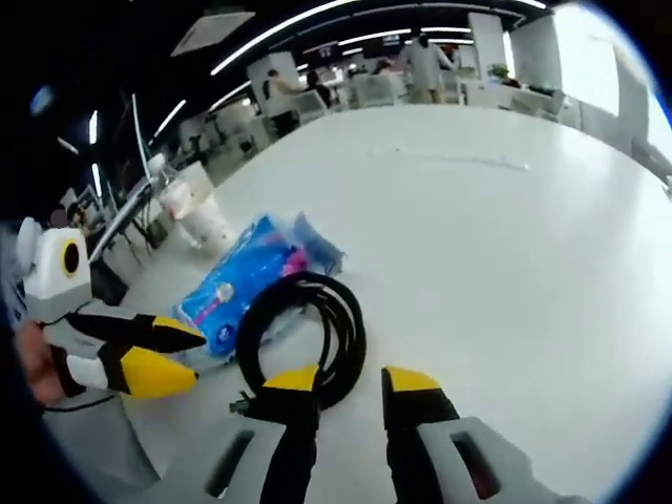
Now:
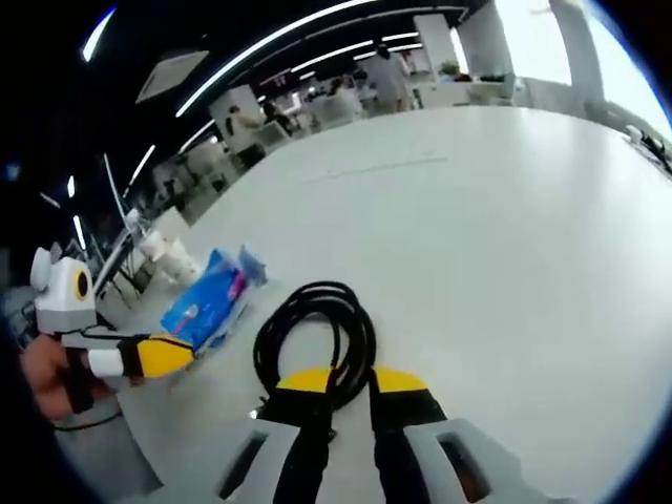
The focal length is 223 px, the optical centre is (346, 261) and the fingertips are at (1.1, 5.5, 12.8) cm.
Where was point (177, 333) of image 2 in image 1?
[202, 319]
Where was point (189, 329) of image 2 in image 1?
[219, 316]
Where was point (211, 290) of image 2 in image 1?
[254, 267]
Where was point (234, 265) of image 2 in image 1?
[290, 240]
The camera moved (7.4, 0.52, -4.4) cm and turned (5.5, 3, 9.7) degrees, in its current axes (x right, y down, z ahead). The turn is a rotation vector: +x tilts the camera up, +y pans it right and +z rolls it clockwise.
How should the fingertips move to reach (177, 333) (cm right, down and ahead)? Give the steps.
In image 1: (202, 319)
Lens distortion: too large to triangulate
Depth by eye: about 20.4 cm
Right of the camera: about -20.6 cm
Down from the camera: about 8.8 cm
From the fingertips = (right, down, depth) - fingertips = (-20.6, 8.8, 20.4) - (1.1, 5.5, 12.8) = (-21.7, 3.3, 7.6) cm
Is that point where the fingertips would close? no
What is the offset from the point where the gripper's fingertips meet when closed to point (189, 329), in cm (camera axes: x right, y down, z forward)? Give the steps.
In image 1: (219, 316)
Lens distortion: too large to triangulate
Depth by eye: about 21.1 cm
Right of the camera: about -19.0 cm
Down from the camera: about 8.2 cm
From the fingertips = (right, down, depth) - fingertips = (-19.0, 8.2, 21.1) - (1.1, 5.5, 12.8) = (-20.1, 2.7, 8.3) cm
Is that point where the fingertips would close? no
